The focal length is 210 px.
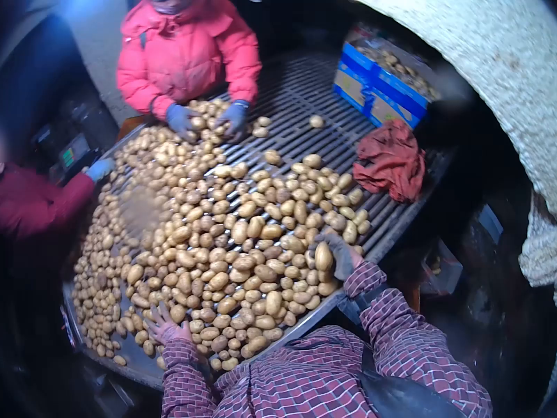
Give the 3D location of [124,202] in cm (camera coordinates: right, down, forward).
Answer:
(-58.6, -1.9, 65.9)

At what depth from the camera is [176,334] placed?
453 mm

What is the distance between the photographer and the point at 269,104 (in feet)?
2.730

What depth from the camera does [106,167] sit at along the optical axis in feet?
2.051

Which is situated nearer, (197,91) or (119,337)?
(119,337)

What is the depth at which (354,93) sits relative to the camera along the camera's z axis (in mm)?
776

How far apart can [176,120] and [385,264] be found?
1.244m

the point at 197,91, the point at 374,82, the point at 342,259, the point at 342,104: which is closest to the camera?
the point at 342,259

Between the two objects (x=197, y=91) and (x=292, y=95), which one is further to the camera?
(x=292, y=95)

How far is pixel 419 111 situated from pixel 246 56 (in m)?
0.648

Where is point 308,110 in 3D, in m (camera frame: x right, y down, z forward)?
(0.126, -0.423, 0.846)

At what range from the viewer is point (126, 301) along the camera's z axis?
0.550 metres

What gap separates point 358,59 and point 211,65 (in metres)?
0.567

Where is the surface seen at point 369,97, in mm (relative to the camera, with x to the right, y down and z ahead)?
(366, -452, 726)

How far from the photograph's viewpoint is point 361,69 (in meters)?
0.657

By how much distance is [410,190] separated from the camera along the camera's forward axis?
2.051 ft

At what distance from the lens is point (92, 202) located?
1.983 ft

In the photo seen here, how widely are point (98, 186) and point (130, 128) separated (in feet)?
2.323

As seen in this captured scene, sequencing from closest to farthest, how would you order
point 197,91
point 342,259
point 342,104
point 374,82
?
point 342,259 < point 374,82 < point 197,91 < point 342,104

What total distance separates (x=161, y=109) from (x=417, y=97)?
89.1cm

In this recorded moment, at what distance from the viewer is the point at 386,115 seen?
2.332 ft

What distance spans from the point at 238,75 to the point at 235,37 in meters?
0.170
